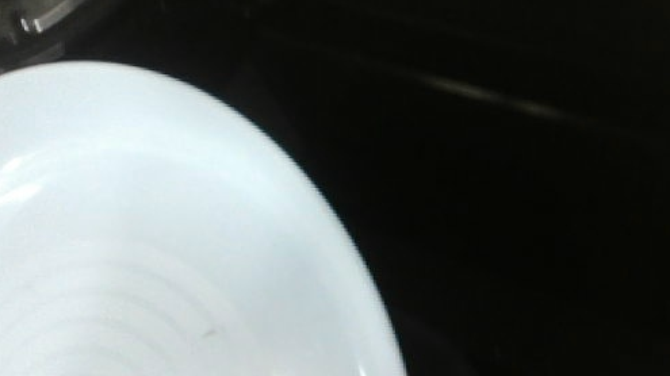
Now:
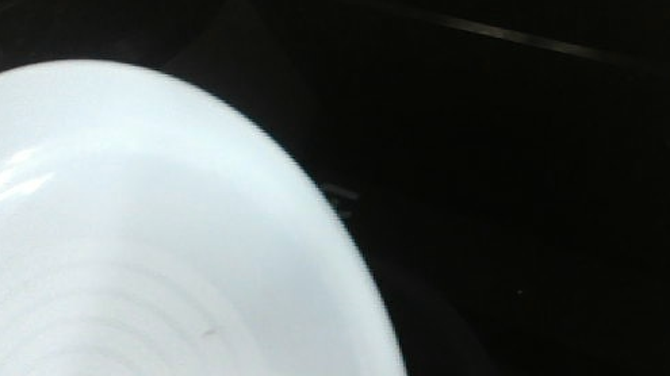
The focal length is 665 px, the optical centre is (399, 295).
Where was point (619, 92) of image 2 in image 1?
[583, 156]
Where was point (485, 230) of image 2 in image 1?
[466, 273]
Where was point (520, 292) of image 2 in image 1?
[496, 329]
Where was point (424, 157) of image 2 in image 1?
[413, 206]
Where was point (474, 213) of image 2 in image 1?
[457, 257]
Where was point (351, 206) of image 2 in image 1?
hidden
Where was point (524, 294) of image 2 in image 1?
[500, 330]
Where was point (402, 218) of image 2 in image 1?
[393, 260]
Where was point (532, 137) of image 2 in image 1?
[508, 192]
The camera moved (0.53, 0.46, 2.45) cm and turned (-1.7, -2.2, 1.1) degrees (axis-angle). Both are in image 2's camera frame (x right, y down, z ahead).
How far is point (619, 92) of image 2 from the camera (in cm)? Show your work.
In image 1: (583, 156)
Lens distortion: small
Without the rotation = (583, 156) rotated by (1.7, 2.2, -1.1) degrees = (609, 130)
Shift in y = 130 − 92 = 38 px
Pixels from centre = 130 − 295 = -165 px
Depth = (focal length × move down − pixels from centre × move ahead) / shift = (665 × 0.46 − (-165) × 2.45) / 38 = (305.9 − (-404.25)) / 38 = 710.15 / 38 = 18.7 cm
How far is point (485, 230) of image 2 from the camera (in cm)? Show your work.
In image 1: (466, 273)
Lens distortion: small
Without the rotation = (466, 273) rotated by (1.7, 2.2, -1.1) degrees = (491, 252)
Shift in y = 252 − 230 = 22 px
Pixels from centre = 252 − 295 = -43 px
Depth = (focal length × move down − pixels from centre × move ahead) / shift = (665 × 0.46 − (-43) × 2.45) / 22 = (305.9 − (-105.35)) / 22 = 411.25 / 22 = 18.7 cm
